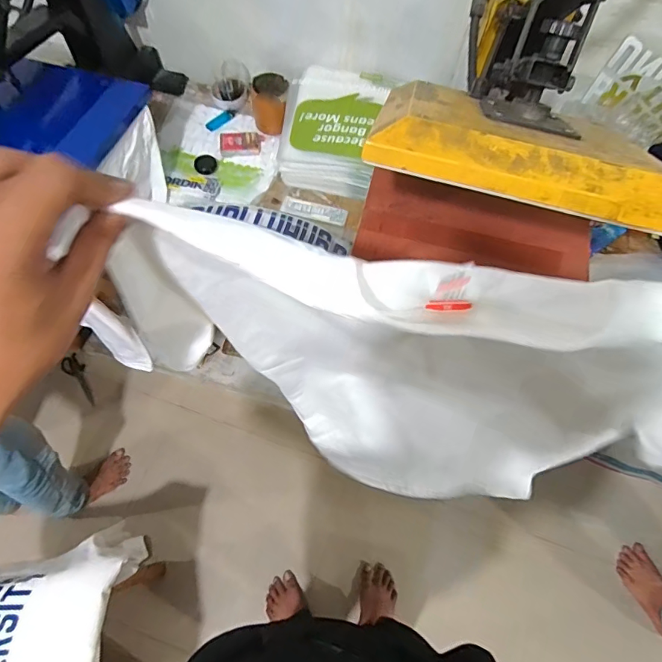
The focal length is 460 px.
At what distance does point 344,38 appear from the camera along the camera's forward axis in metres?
0.929

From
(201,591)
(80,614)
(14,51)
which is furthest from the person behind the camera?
(201,591)

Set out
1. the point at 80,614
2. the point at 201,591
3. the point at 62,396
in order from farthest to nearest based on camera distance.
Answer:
the point at 62,396
the point at 201,591
the point at 80,614

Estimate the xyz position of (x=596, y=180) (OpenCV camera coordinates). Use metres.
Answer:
(0.275, -0.156, 0.472)

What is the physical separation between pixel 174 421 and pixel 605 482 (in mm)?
1383

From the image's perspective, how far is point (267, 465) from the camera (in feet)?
4.802

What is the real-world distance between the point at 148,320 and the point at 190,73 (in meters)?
0.923

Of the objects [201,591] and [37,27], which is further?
[201,591]

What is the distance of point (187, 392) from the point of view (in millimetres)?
1524

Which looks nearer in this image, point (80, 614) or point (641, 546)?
point (80, 614)

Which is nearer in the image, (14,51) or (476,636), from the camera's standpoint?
(14,51)

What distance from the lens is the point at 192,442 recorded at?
1.494m

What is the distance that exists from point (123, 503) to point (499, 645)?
1.238m

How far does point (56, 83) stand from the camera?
88.1cm

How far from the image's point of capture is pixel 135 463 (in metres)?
1.461

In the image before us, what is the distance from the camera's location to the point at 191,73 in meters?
1.090

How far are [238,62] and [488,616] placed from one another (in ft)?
5.658

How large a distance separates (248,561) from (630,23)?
1545mm

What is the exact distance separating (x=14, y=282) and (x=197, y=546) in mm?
1366

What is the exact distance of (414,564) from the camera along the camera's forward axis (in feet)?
4.356

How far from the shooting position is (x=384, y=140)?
0.483 meters

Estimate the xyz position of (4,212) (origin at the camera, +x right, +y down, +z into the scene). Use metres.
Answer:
(-0.149, -0.054, 0.209)

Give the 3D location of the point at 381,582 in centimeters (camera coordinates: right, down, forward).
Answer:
(14.5, 72.5, 133.1)
